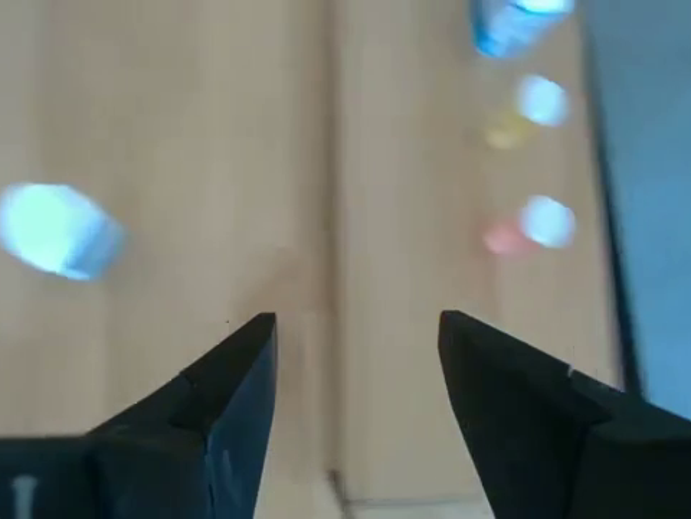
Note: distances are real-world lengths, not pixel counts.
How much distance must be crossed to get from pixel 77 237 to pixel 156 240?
3.33 inches

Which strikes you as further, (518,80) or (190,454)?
(518,80)

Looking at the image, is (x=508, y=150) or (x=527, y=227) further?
(x=508, y=150)

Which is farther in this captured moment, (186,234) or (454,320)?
(186,234)

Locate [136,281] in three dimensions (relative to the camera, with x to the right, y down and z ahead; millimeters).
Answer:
(-153, 16, 329)

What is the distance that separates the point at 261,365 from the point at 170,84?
0.34m

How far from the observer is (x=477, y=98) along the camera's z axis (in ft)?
1.14

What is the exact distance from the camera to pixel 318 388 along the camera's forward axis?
0.34m

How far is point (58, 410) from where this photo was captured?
307 millimetres

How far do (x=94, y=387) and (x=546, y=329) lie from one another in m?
0.32

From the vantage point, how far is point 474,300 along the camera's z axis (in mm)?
325

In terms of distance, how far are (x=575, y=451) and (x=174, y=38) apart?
40.2 centimetres

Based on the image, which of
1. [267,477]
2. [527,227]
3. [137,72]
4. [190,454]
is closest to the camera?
[190,454]

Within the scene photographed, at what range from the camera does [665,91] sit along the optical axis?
1.31m

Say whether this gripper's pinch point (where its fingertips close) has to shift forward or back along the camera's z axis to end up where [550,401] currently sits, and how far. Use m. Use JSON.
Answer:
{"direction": "back", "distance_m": 0.042}

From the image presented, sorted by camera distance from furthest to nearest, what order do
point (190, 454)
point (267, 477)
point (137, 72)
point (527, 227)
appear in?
point (137, 72) → point (267, 477) → point (527, 227) → point (190, 454)

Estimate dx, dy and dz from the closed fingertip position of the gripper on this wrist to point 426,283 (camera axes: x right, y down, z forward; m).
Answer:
(0.051, -0.002, 0.212)

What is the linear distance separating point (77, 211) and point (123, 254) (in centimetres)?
8.1

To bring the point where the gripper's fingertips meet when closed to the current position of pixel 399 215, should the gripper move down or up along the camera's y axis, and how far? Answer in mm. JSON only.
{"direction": "up", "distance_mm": 49}

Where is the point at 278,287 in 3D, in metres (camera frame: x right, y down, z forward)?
(-0.051, 0.021, 0.345)

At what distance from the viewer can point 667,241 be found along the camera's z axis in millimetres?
1224

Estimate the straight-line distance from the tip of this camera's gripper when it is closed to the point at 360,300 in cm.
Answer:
20.6

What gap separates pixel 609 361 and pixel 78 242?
0.36 metres

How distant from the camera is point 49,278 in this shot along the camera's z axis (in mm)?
319

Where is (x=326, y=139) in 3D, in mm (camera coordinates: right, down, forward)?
(-16, -96, 370)

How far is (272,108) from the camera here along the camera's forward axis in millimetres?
368

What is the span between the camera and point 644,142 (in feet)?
4.16
